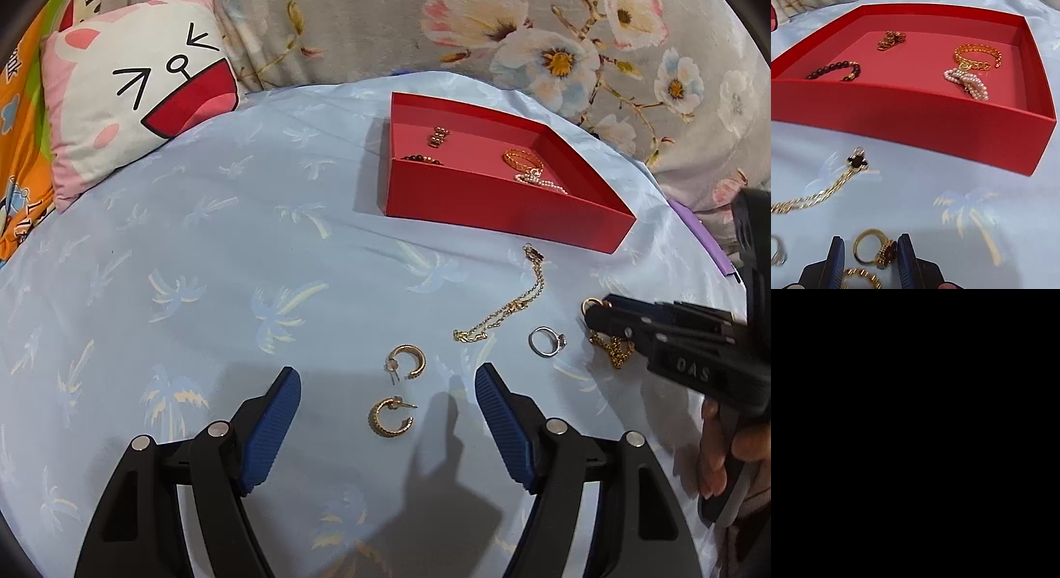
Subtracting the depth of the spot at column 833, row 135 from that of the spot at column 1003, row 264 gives -2.9 inches.
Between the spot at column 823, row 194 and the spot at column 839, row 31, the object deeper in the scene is the spot at column 839, row 31.
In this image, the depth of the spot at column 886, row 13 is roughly 13.2 inches.
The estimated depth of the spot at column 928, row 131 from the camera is 6.3 inches.
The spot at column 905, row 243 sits 4.2 inches from the camera.
